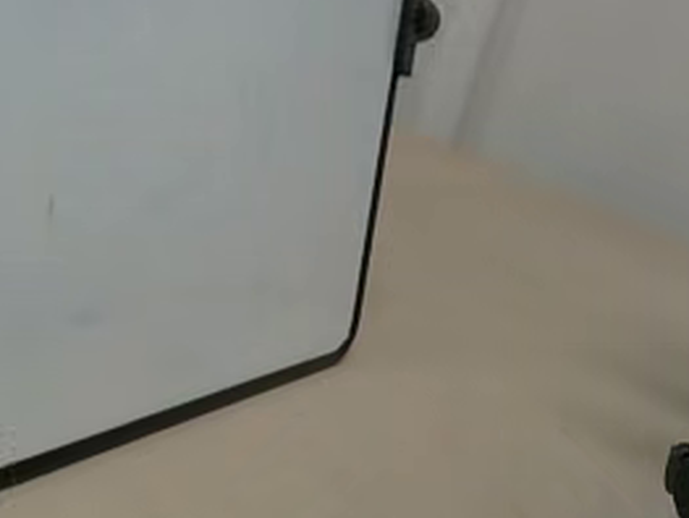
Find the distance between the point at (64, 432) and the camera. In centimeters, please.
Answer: Approximately 17.6 centimeters.
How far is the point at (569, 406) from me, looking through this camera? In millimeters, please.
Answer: Approximately 293 millimeters.
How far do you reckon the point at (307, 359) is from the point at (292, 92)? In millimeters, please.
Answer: Approximately 65 millimeters.
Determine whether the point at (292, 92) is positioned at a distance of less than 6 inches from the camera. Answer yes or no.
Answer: No.
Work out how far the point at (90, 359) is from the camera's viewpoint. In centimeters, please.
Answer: Approximately 17.8 centimeters.
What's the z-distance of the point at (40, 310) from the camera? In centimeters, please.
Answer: Approximately 16.5 centimeters.
